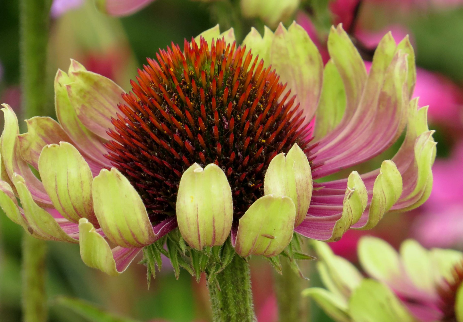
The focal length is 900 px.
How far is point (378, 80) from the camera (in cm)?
15.7
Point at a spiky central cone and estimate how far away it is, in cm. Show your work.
Position in the image: (203, 122)
Endpoints: (109, 150), (294, 96)
Apparent span = √((294 − 109)² + (150 − 96)²) = 193 px
Physical span ≈ 3.2 cm
Distance from the camera = focal length × physical span ÷ apparent span = 900 × 3.2 ÷ 193 = 14.9 cm
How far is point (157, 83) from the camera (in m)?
0.153
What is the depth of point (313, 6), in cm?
18.4
